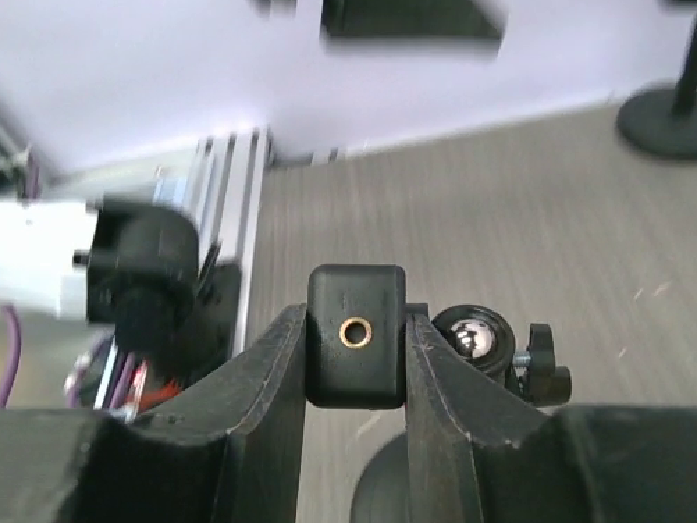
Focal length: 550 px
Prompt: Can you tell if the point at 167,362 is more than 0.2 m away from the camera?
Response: yes

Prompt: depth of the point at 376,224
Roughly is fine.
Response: 0.52 m

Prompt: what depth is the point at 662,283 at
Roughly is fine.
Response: 0.41 m

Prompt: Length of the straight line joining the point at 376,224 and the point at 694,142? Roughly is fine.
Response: 0.30 m

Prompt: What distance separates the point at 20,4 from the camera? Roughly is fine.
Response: 0.54 m

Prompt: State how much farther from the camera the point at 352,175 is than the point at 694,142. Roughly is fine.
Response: 0.10 m

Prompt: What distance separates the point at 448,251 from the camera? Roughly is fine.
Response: 0.48 m

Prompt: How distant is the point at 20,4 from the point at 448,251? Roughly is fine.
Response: 0.49 m

